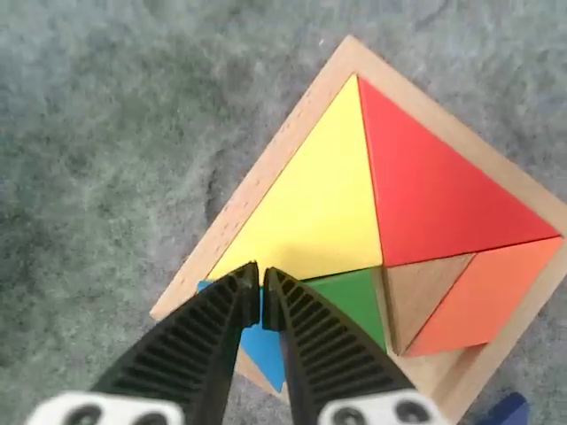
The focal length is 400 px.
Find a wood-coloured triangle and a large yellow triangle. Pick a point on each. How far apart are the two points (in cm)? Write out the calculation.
Wood-coloured triangle: pixel (416, 287), depth ≈ 15.2 cm
Large yellow triangle: pixel (312, 227), depth ≈ 14.6 cm
Gap across the image ≈ 4.6 cm
Depth gap = 15.2 - 14.6 = 0.6 cm
Straight-line distance = √(gap across the image² + depth gap²) = √(4.6² + 0.6²) = 4.6 cm
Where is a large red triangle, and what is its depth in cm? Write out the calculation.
Pixel: (439, 208)
Edge pixels: (383, 252), (459, 155)
Size in pixels = √((459 - 383)² + (252 - 155)²) = 123 px
Physical size ≈ 4.5 cm
Distance from the camera = focal length × physical size / size in pixels = 400 × 4.5 / 123 = 14.6 cm
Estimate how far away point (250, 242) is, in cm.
14.6
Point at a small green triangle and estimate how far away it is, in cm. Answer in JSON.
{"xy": [351, 291], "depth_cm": 14.6}
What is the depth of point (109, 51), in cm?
14.8
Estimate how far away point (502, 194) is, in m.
0.15
